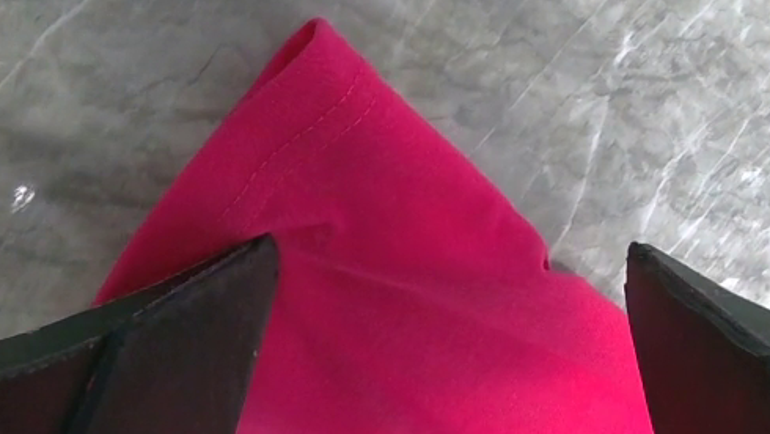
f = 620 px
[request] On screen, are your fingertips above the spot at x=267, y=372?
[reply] Yes.
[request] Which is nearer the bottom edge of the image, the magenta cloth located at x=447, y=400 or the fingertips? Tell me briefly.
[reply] The magenta cloth located at x=447, y=400 is closer to the bottom edge than the fingertips.
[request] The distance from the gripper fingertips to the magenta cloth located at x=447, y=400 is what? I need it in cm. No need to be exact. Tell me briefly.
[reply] Right now, the magenta cloth located at x=447, y=400 is 6 centimetres from the gripper tips.
